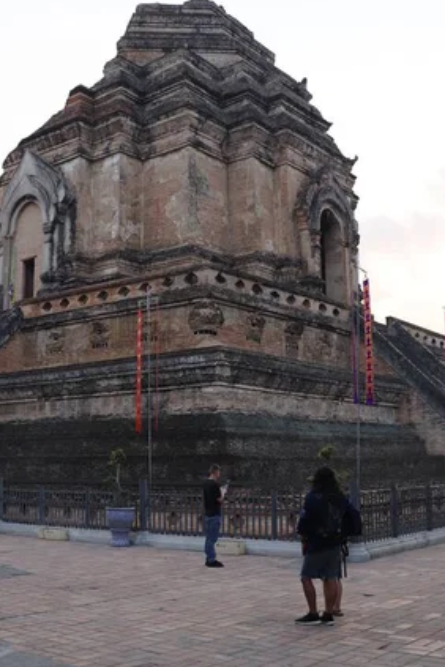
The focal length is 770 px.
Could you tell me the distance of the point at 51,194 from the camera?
24753mm

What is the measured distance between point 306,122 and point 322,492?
22.4 m

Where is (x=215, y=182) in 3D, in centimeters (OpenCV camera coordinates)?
(-23, -489, 2468)

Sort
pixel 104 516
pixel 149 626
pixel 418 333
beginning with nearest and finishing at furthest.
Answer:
1. pixel 149 626
2. pixel 104 516
3. pixel 418 333

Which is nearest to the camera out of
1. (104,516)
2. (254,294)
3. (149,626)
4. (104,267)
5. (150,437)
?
(149,626)

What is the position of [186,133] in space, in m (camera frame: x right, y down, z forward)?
(-1.11, -6.24, 23.75)

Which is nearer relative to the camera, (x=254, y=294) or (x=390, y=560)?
(x=390, y=560)

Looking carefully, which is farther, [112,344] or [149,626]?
[112,344]

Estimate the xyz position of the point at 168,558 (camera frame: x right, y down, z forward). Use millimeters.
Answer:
(-807, 3330, 11350)

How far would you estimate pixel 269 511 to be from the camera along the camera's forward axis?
1177cm

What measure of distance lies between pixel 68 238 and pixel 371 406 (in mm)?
10719

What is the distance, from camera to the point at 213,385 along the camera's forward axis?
16.9 meters

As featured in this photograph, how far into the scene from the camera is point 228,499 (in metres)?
12.2

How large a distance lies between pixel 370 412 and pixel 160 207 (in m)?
8.94

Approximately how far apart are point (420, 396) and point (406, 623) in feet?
53.8

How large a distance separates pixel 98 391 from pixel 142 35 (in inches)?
611

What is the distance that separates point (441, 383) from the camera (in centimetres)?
2365

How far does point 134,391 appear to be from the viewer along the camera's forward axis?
18.4 meters

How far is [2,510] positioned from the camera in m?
15.1

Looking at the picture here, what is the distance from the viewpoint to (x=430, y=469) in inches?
821

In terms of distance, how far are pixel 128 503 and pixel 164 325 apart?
6589mm

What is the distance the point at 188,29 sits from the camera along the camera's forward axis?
93.9ft

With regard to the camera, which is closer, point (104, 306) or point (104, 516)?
point (104, 516)
